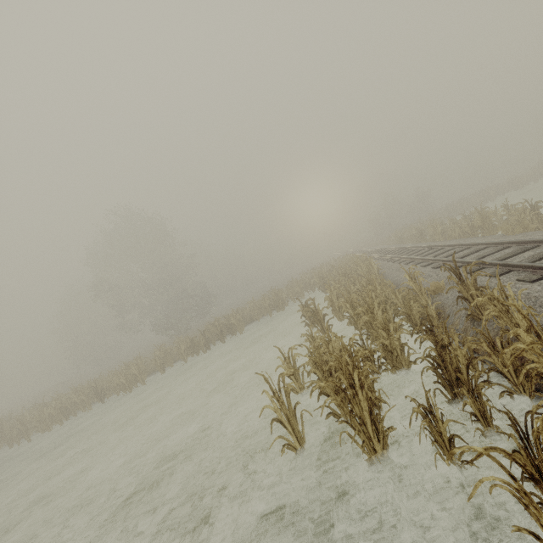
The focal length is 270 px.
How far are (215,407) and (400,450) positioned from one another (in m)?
7.03

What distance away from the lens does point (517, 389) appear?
4242 mm

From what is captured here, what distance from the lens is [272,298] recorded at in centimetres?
2283

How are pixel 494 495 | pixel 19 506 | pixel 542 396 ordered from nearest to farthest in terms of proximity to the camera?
pixel 494 495 < pixel 542 396 < pixel 19 506

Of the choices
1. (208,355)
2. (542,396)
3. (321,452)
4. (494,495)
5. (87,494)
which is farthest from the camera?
(208,355)

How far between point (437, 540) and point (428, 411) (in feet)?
4.59

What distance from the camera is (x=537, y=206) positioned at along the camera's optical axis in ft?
41.2

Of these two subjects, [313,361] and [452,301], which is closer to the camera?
[313,361]

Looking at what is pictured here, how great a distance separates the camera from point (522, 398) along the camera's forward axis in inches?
167

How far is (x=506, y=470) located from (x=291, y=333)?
13.3 metres

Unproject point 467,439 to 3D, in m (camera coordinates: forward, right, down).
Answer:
(4.32, 3.11, 2.68)

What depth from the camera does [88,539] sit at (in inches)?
235

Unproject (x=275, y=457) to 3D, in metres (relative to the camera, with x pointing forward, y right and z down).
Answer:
(5.87, 0.08, 4.03)

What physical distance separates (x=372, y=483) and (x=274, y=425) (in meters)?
3.25

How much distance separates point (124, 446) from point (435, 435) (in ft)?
36.0

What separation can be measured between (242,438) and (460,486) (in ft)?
16.5

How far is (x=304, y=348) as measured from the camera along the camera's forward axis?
11969mm

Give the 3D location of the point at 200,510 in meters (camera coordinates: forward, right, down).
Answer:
(5.34, -1.39, 4.70)

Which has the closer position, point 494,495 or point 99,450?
point 494,495

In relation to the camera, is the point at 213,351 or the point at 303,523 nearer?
the point at 303,523

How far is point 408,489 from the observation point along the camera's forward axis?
3.97 m

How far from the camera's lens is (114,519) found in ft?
20.5
